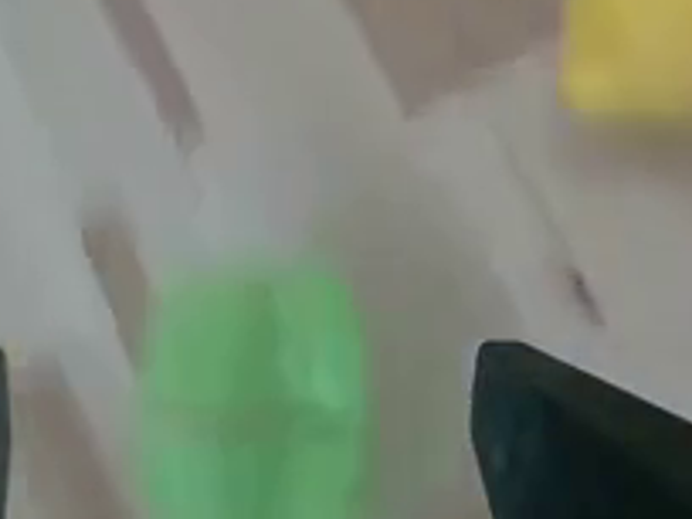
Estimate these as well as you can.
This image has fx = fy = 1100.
Between the green fruit at pixel <256, 442> and point <486, 66>, how far is it?

94 mm.

How far does the camera sit from the green fruit at pixel <256, 442>?

214 mm.

How far from the camera would you say point <435, 184> is?

245 mm.

How far into the scene is point <55, 290>, counting from the camera?

277 mm.

What is the Euclidean distance between point <235, 456> and point <137, 249>?

75 mm.

Can you tell if point <137, 249> is closer to the camera than point <235, 456>?

Nope.

Checking: how far is point <486, 66> from my camera right now?

244 mm.

If I'm looking through this camera, how far away is point <232, 184>?

263 mm.

